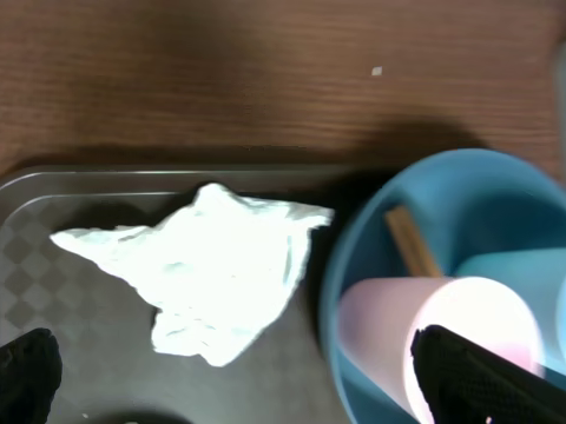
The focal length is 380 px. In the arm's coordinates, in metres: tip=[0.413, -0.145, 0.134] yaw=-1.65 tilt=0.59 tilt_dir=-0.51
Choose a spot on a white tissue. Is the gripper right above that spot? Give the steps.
White tissue: at (211, 265)
Going straight down, the gripper lands at: (171, 287)
Gap right in the picture ≈ 0.022 m
Gap up in the picture ≈ 0.013 m
Picture right, in the arm's axes = (cos(yaw), sin(yaw)) = (cos(-1.65), sin(-1.65)) = (-0.079, -0.997)
Picture up, in the arm's axes = (-sin(yaw), cos(yaw)) = (0.997, -0.079)
Move = gap right × picture right + gap up × picture up = 0.022 × (-0.079, -0.997) + 0.013 × (0.997, -0.079) = (0.011, -0.023) m
New position = tip + move = (0.413, -0.145) + (0.011, -0.023) = (0.424, -0.168) m
Distance to move = √(0.011² + (-0.023)²) = 0.025 m
Lined up (within 0.02 m)? 0.025 ≥ 0.02, so no
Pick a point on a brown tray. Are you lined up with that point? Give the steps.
Brown tray: at (27, 287)
Going straight down, the gripper lands at: (171, 287)
Gap right in the picture ≈ -0.077 m
Gap up in the picture ≈ 0.000 m
Picture right, in the arm's axes = (cos(yaw), sin(yaw)) = (cos(-1.65), sin(-1.65)) = (-0.079, -0.997)
Picture up, in the arm's axes = (-sin(yaw), cos(yaw)) = (0.997, -0.079)
Move = gap right × picture right + gap up × picture up = -0.077 × (-0.079, -0.997) + 0.000 × (0.997, -0.079) = (0.006, 0.077) m
New position = tip + move = (0.413, -0.145) + (0.006, 0.077) = (0.419, -0.068) m
Distance to move = √(0.006² + 0.077²) = 0.077 m
Lined up (within 0.02 m)? 0.077 ≥ 0.02, so no
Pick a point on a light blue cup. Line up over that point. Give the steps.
Light blue cup: at (557, 277)
Going straight down, the gripper lands at: (171, 287)
Gap right in the picture ≈ 0.192 m
Gap up in the picture ≈ 0.008 m
Picture right, in the arm's axes = (cos(yaw), sin(yaw)) = (cos(-1.65), sin(-1.65)) = (-0.079, -0.997)
Picture up, in the arm's axes = (-sin(yaw), cos(yaw)) = (0.997, -0.079)
Move = gap right × picture right + gap up × picture up = 0.192 × (-0.079, -0.997) + 0.008 × (0.997, -0.079) = (-0.007, -0.192) m
New position = tip + move = (0.413, -0.145) + (-0.007, -0.192) = (0.406, -0.337) m
Distance to move = √((-0.007)² + (-0.192)²) = 0.192 m
Already lined up (within 0.02 m)? 0.192 ≥ 0.02, so no
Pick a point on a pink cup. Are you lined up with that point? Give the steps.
Pink cup: at (389, 306)
Going straight down, the gripper lands at: (171, 287)
Gap right in the picture ≈ 0.104 m
Gap up in the picture ≈ -0.006 m
Picture right, in the arm's axes = (cos(yaw), sin(yaw)) = (cos(-1.65), sin(-1.65)) = (-0.079, -0.997)
Picture up, in the arm's axes = (-sin(yaw), cos(yaw)) = (0.997, -0.079)
Move = gap right × picture right + gap up × picture up = 0.104 × (-0.079, -0.997) + (-0.006) × (0.997, -0.079) = (-0.014, -0.103) m
New position = tip + move = (0.413, -0.145) + (-0.014, -0.103) = (0.399, -0.248) m
Distance to move = √((-0.014)² + (-0.103)²) = 0.104 m
Lined up (within 0.02 m)? 0.104 ≥ 0.02, so no
